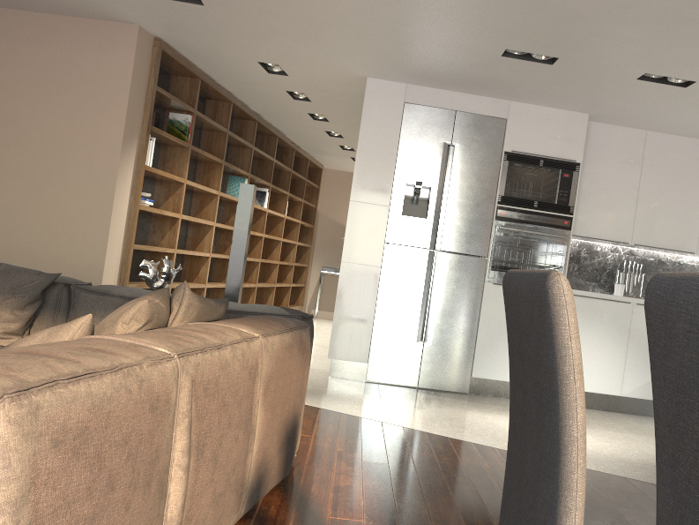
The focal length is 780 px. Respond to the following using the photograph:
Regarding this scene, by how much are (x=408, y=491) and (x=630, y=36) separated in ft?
9.58

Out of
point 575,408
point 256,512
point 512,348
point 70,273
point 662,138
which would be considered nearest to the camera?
point 575,408

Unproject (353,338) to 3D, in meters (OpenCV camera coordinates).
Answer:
(0.03, 0.63, 6.45)

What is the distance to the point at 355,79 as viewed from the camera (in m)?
6.62

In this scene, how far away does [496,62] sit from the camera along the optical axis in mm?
5411

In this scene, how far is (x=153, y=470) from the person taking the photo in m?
1.81

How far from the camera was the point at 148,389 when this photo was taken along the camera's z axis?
1773 mm

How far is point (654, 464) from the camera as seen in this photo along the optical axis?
4.50 m

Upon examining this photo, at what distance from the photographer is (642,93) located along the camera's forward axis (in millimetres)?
5550

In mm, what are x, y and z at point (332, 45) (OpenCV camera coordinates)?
(-114, -1575, 5695)

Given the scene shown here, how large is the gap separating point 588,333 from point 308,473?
3716 millimetres

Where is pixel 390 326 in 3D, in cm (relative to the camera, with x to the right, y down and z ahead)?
(34, 53, 645)

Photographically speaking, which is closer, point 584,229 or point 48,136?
point 48,136

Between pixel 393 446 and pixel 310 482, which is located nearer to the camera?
pixel 310 482

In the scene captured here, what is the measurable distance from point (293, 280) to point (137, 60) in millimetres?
6906

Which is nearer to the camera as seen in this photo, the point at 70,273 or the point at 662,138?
the point at 70,273

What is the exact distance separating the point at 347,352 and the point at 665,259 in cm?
312

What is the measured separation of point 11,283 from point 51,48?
332cm

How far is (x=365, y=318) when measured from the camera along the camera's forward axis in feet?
21.2

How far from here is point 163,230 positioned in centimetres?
726

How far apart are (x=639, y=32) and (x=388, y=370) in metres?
3.35

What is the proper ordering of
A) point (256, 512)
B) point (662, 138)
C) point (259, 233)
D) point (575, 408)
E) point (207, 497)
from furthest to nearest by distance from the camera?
point (259, 233) → point (662, 138) → point (256, 512) → point (207, 497) → point (575, 408)

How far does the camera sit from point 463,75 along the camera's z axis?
591 cm
